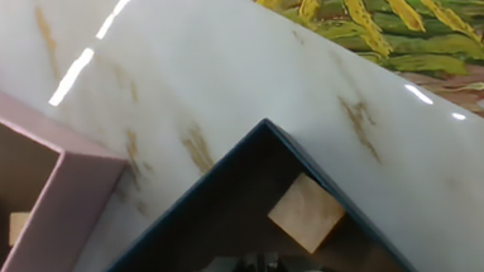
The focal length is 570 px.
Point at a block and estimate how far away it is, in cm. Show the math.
Position in the image: (307, 213)
Edge pixels: (284, 194), (330, 232)
Size in pixels = √((330 - 284)² + (232 - 194)²) = 60 px
Real size ≈ 3.0 cm
Distance = focal length · real size / size in pixels = 570 · 3.0 / 60 = 28.5 cm
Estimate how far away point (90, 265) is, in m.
0.346
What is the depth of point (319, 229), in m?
0.293
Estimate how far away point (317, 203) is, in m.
0.295
